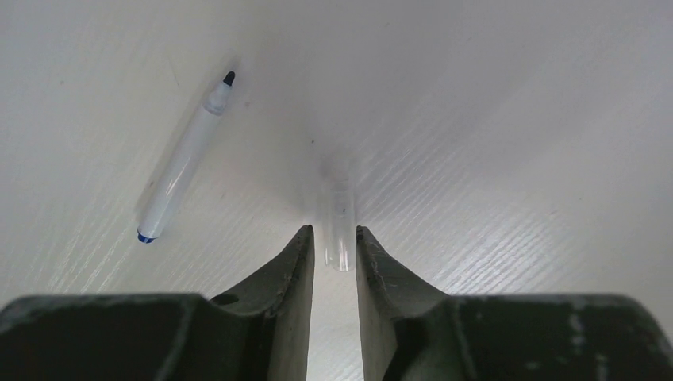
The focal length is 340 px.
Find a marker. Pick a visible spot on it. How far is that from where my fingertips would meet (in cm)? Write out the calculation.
Where the fingertips would meet: pixel (334, 232), depth ≈ 14.9 cm
Marker: pixel (174, 182), depth ≈ 15.1 cm
Ahead = object depth - fingertip depth = 15.1 - 14.9 = 0.2 cm
Right of the fingertips ≈ -7.1 cm
Down from the fingertips ≈ -2.2 cm
Straight-line distance = sqrt(ahead^2 + right^2 + down^2) = sqrt(0.2^2 + (-7.1)^2 + (-2.2)^2) = 7.4 cm
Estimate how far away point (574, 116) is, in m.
0.136
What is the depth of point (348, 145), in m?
0.143
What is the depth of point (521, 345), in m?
0.031
